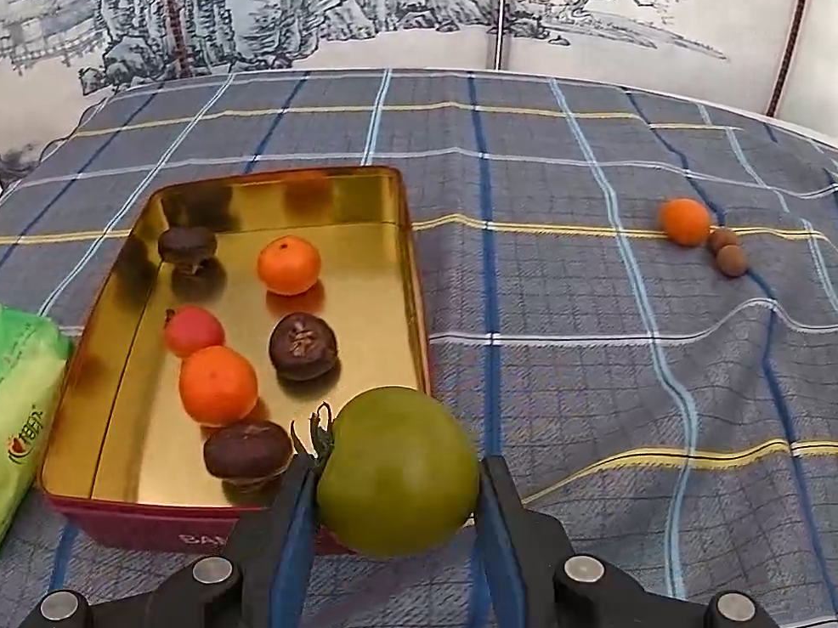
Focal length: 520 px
**Question:** Suppose the red tomato at pixel [193, 331] is centered in the frame; which way should the camera turn to center the green tomato at pixel [398, 472] instead, left or right?
**Answer:** Right

**Question:** To crop the red tomato at pixel [193, 331] out of the photo while keeping the green tomato at pixel [398, 472], which edge should you trim from: top or bottom?
**Answer:** Top

**Question:** Would pushing the red tomato at pixel [193, 331] to the left, as seen from the camera, move it toward the green tomato at pixel [398, 472]?
**Answer:** No

**Question:** Advising a photographer using on-camera flash on two matching objects: which risks being overexposed, the green tomato at pixel [398, 472] or the red tomato at pixel [193, 331]?
**Answer:** The green tomato

